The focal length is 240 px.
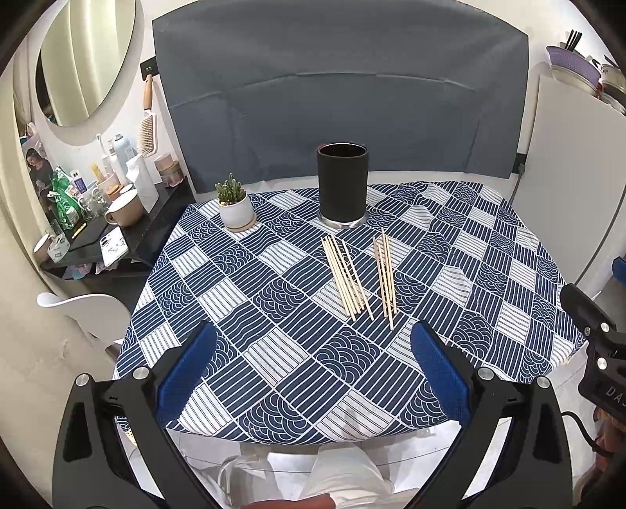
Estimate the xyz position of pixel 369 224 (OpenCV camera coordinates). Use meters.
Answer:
(0.127, -0.067, 0.524)

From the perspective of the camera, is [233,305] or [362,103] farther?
[362,103]

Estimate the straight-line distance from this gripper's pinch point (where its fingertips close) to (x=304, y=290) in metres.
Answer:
0.276

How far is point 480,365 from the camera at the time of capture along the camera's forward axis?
271 mm

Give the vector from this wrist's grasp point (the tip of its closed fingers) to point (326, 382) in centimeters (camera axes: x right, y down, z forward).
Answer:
(2.0, 13.6, 15.9)

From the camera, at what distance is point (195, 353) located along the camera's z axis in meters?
0.086

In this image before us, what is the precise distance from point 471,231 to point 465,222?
0.031 m

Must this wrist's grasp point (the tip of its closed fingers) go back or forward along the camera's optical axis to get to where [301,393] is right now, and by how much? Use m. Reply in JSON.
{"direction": "forward", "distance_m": 0.150}

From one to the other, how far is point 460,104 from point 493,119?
153 millimetres

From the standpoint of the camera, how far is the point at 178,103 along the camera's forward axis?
50.7 centimetres

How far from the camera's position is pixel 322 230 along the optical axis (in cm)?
51.9

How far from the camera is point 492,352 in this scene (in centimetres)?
27.8

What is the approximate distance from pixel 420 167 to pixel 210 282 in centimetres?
68.3

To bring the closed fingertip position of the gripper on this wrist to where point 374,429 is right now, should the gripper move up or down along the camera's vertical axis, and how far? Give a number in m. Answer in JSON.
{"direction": "down", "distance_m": 0.183}

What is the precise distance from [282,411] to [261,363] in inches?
3.04

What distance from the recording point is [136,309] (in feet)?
1.270

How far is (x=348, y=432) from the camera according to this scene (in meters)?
0.237

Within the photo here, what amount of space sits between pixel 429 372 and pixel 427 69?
0.721 meters

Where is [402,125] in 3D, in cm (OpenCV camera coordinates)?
(25.9, -37.1, 58.4)

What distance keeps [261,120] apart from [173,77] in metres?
0.306

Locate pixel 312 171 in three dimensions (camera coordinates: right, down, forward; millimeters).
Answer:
(-1, -250, 691)

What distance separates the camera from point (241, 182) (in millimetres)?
705

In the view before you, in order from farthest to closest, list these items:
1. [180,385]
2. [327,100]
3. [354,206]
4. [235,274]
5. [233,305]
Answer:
[327,100] → [354,206] → [235,274] → [233,305] → [180,385]

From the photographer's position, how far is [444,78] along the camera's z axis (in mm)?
468

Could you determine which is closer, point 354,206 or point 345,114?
point 354,206

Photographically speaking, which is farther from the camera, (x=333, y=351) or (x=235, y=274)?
(x=235, y=274)

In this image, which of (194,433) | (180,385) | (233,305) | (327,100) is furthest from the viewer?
(327,100)
